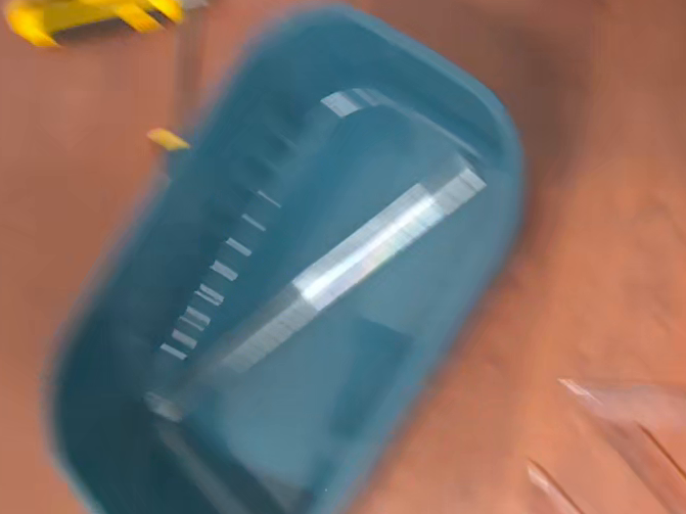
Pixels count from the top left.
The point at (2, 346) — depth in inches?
About 18.9 inches.
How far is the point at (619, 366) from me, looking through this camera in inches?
The camera is 11.5 inches from the point at (619, 366).
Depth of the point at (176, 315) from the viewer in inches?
Somewhere near 16.2 inches.
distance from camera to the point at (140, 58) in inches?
19.0 inches from the camera.
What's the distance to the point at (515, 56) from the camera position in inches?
It's about 13.8 inches away.
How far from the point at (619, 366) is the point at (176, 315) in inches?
~9.7 inches
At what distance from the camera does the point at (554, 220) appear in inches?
Depth: 12.6 inches.
